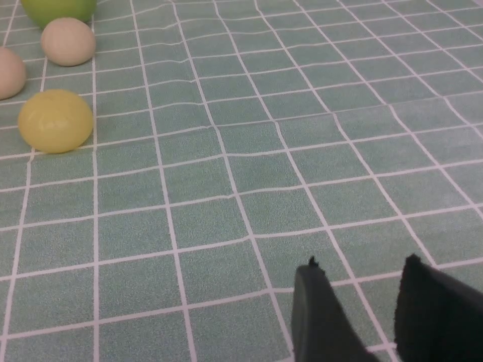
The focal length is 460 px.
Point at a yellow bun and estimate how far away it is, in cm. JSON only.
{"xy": [55, 120], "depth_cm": 33.4}
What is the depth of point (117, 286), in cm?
25.7
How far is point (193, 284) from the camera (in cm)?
25.4
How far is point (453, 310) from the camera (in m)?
0.095
